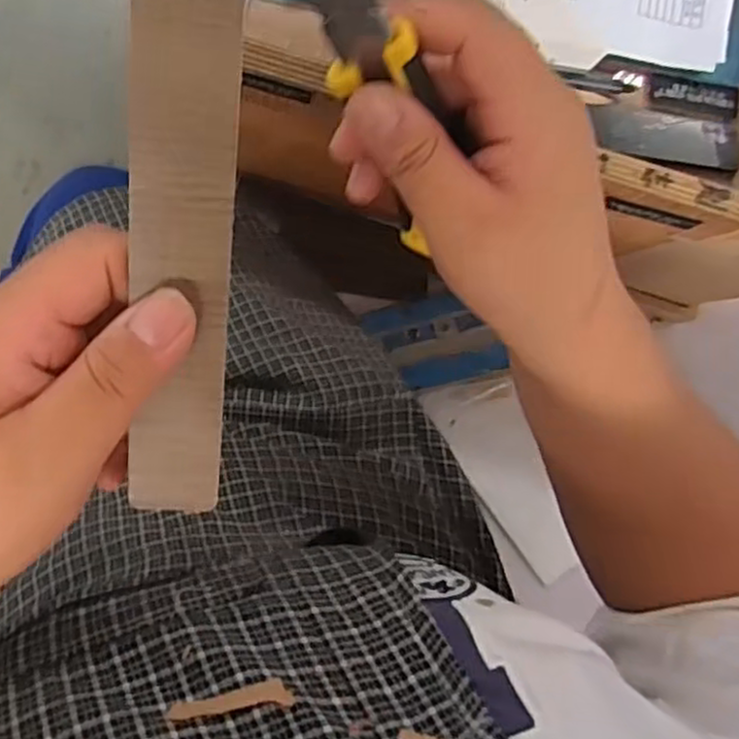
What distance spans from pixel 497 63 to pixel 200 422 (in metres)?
0.143

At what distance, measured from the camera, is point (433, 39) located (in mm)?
223

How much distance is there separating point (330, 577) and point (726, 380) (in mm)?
659

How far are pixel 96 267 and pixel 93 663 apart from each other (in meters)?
0.142

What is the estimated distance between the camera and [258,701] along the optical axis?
0.771 ft

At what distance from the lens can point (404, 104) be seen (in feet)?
0.752

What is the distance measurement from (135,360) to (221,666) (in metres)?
0.114

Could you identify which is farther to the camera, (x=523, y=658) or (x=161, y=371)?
(x=523, y=658)

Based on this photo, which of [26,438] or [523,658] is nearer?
[26,438]

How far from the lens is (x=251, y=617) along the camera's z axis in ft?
0.861

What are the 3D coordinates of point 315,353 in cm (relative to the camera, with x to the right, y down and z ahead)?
(-4.2, -1.3, 49.5)

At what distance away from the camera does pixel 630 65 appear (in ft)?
1.515

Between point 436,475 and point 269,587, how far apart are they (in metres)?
0.239

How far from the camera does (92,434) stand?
18.4cm

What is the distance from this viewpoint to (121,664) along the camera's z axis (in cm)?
24.6

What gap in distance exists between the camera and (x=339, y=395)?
0.483 meters

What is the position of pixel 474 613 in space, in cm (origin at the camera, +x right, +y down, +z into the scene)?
(3.3, 8.5, 27.8)

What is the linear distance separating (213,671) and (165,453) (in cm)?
7.8

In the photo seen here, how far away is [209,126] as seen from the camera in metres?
0.175

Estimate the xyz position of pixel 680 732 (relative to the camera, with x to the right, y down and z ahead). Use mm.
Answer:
(91, 109, 254)
